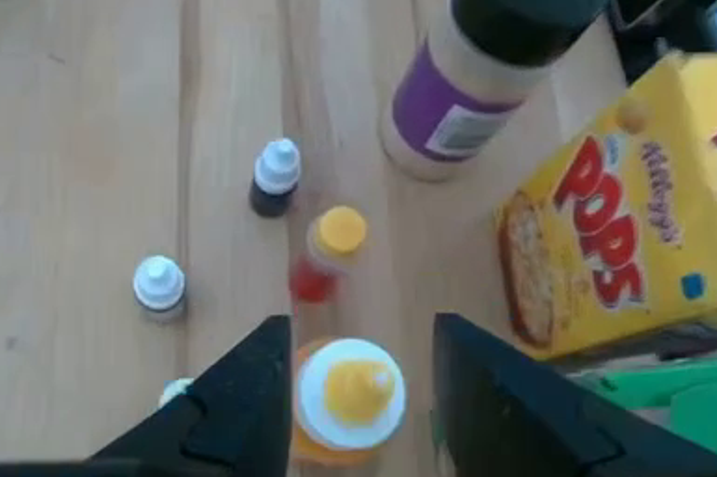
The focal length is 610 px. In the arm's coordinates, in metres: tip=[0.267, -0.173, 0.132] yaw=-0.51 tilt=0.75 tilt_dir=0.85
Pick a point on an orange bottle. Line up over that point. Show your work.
Orange bottle: pixel (347, 403)
Spot straight below the gripper: (310, 371)
Error right in the picture ~ 0.008 m
Error up in the picture ~ -0.008 m
Picture right, in the arm's axes = (cos(yaw), sin(yaw)) = (cos(-0.51), sin(-0.51)) = (0.873, -0.488)
Picture up, in the arm's axes = (-sin(yaw), cos(yaw)) = (0.488, 0.873)
Move = error right * picture right + error up * picture up = 0.008 * (0.873, -0.488) + (-0.008) * (0.488, 0.873) = (0.003, -0.011) m
Target = tip + move = (0.267, -0.173) + (0.003, -0.011) = (0.270, -0.184) m
Distance to move = sqrt(0.003**2 + (-0.011)**2) = 0.011 m
Lined up before moving (within 0.02 m)? 0.011 < 0.02, so yes
